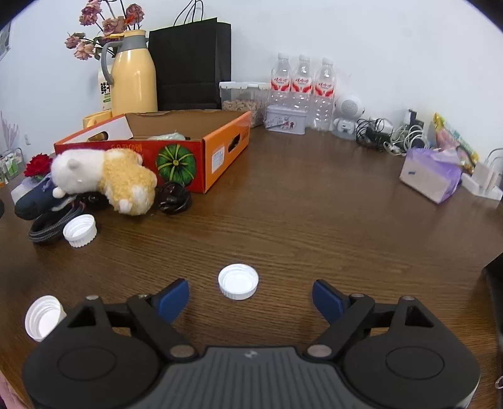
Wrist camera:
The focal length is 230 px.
Q: With sorted(objs, key=lambda o: o.x), would the plush toy appear after or before a detection at the image's centre column?
1) before
2) after
A: 1) before
Q: To keep the plush toy from colliding with the little white cap at (x=238, y=280), which sideways direction in the image should it not be moved, right or left?
1) left
2) right
A: 2) right
